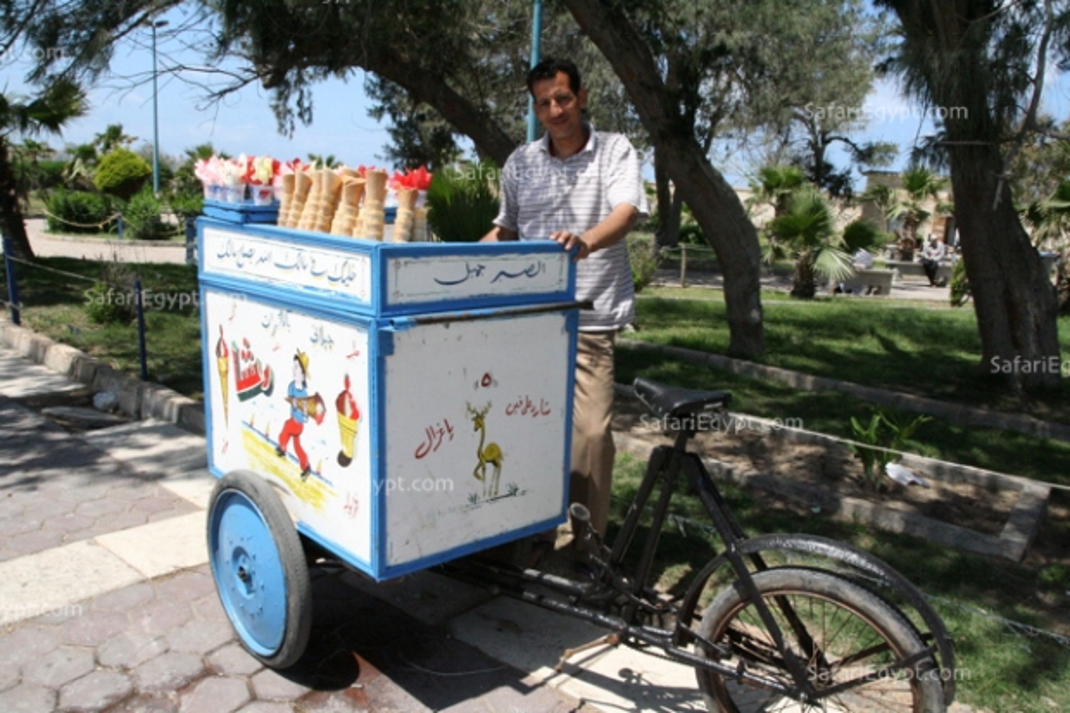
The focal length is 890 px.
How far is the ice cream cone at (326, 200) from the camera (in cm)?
297.1
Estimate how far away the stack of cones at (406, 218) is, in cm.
285.9
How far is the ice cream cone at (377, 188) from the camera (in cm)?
281.8
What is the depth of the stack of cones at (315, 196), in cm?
299.0
